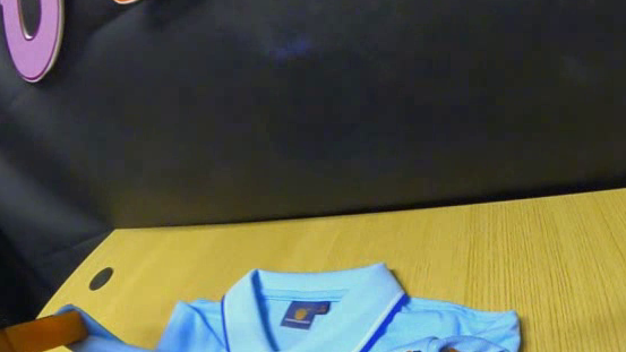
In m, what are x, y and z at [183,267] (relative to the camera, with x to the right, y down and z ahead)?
(-0.162, 0.117, 0.406)

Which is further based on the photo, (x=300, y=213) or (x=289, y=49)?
(x=300, y=213)

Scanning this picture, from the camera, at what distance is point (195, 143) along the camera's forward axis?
38.2 centimetres

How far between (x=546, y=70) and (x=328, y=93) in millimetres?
183

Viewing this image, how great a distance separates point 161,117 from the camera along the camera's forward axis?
0.38m

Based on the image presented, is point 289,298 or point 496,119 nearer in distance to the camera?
point 496,119

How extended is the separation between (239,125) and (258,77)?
0.06 m

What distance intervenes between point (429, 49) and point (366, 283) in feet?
0.71

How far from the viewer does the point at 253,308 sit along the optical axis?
0.30 metres

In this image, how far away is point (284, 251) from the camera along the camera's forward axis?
0.36 metres

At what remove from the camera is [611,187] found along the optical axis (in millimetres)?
260

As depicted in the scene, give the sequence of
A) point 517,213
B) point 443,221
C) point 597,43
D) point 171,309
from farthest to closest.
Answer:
1. point 171,309
2. point 443,221
3. point 517,213
4. point 597,43

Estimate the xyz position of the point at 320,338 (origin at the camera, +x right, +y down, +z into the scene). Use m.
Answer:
(-0.002, 0.133, 0.242)

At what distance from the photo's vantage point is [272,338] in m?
0.27

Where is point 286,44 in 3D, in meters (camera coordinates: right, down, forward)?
(-0.029, -0.125, 0.294)

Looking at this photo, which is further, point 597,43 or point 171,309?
point 171,309

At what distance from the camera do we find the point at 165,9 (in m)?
0.30

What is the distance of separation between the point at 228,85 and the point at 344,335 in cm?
26.3

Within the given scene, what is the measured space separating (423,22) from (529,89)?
10.7 cm

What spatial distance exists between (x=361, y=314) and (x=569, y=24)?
0.30 m

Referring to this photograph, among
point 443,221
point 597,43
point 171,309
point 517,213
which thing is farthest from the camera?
point 171,309

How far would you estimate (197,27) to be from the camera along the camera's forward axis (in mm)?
308

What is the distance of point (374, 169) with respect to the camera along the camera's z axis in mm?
334
